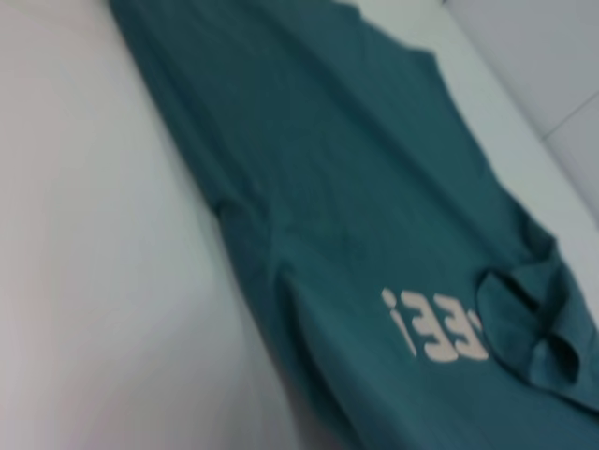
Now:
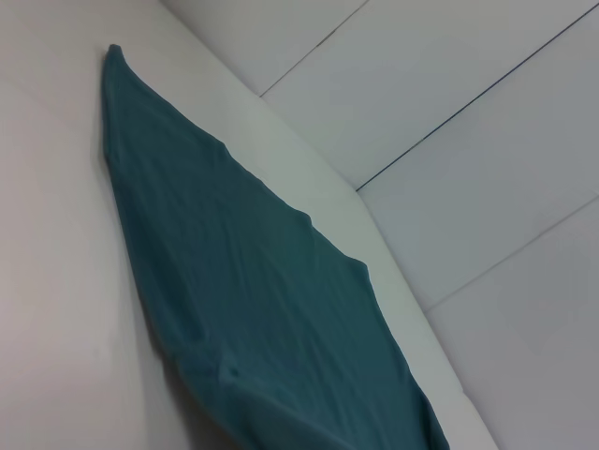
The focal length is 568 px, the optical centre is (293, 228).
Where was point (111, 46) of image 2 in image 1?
out of view
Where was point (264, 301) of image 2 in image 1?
[355, 202]
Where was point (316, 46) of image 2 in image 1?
out of view
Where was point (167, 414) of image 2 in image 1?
[258, 412]
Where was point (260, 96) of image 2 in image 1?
out of view
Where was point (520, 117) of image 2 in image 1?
out of view
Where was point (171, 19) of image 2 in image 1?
out of view
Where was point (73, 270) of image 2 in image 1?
[99, 252]
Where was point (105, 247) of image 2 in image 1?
[138, 200]
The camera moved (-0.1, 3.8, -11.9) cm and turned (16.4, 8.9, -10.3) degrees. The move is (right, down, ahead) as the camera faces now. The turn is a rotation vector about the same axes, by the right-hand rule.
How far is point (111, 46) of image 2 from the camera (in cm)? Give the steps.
Match in image 1: out of view, so can't triangulate
Depth by eye ≈ 63.2 cm
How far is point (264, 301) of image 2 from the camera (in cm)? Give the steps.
Match in image 1: (355, 202)
Lens distortion: small
With the camera's turn undone = (355, 202) rotated by (-16.4, -8.9, 10.3) degrees = (256, 370)
Shift in y = 370 - 301 = 69 px
Pixels from centre = 370 - 228 = 142 px
Depth = (focal length · move down - pixels from centre · move ahead) / shift = (568 · 3.8 - 142 · (-11.9)) / 69 = (2158.4 - (-1689.8)) / 69 = 3848.2 / 69 = 55.8 cm
